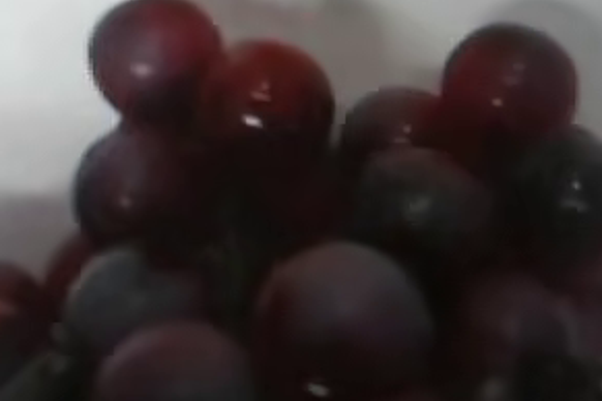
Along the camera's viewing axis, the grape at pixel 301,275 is 11.4 cm out.
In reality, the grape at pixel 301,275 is 2.0 cm wide.
